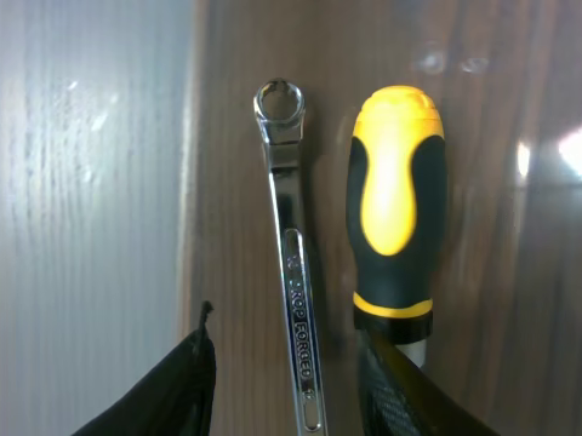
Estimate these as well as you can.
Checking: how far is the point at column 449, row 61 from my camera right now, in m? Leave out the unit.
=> 0.133
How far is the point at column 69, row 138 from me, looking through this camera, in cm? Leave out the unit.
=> 13.5
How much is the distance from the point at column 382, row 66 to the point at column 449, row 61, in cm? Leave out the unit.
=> 2.3
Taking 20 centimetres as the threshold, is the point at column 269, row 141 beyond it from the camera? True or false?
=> false
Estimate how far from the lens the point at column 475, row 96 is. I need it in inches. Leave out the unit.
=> 5.3
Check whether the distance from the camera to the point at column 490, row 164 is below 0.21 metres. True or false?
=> true
